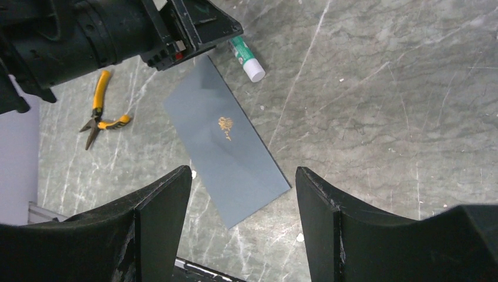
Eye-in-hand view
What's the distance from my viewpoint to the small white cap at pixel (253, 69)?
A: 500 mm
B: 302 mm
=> B
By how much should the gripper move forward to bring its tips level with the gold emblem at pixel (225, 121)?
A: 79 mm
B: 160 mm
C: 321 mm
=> B
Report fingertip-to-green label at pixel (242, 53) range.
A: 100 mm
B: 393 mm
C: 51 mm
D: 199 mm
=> D
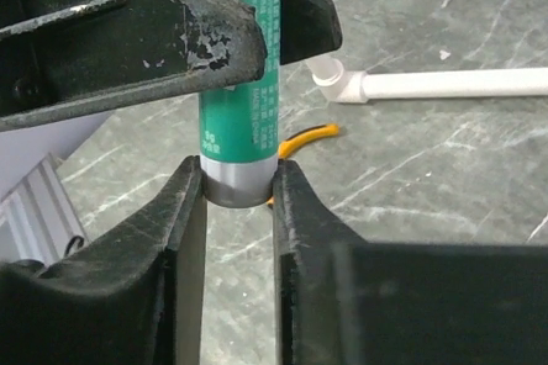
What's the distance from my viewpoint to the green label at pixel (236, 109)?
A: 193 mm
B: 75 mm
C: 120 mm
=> C
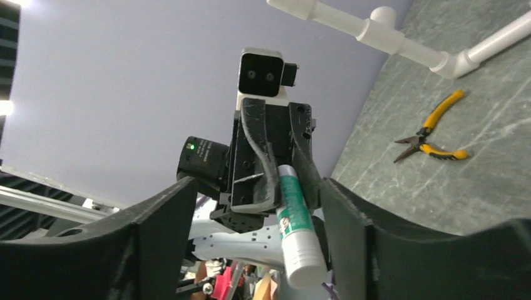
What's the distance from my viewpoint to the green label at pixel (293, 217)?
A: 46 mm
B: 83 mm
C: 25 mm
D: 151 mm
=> D
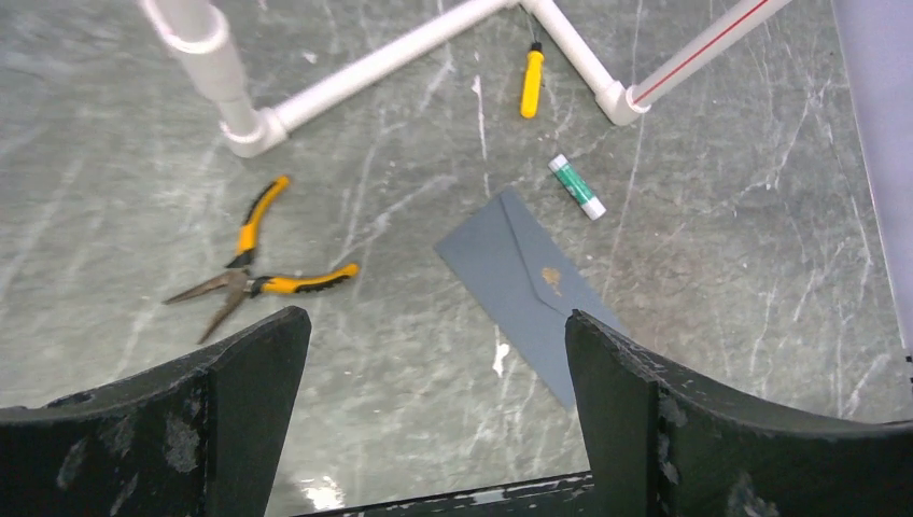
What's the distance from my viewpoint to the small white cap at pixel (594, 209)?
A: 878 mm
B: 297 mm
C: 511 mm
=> C
